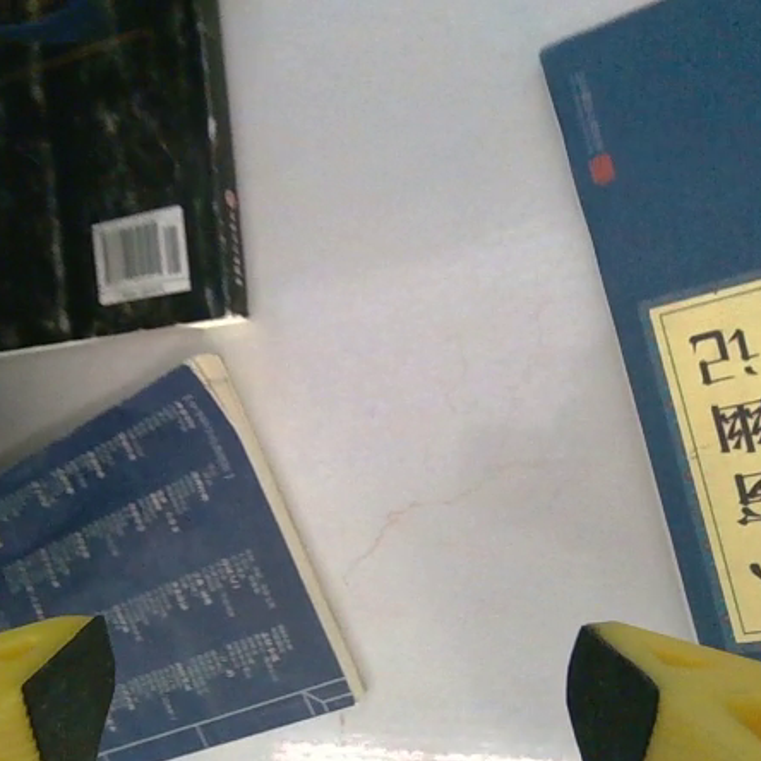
### Scanning the image left to right, which of the labelled book seen at <746, 326> or the blue book seen at <129, 566> would the arm reach last?
the labelled book

### If y grows downward from the top of the photo, does the labelled book seen at <746, 326> have a bigger y than the black book seen at <69, 172>?
yes

### If a robot sorting these two by position mixed up its rule and ordered them right-to-left instead of left-to-right, which comes first, the labelled book seen at <746, 326> or the black book seen at <69, 172>?
the labelled book

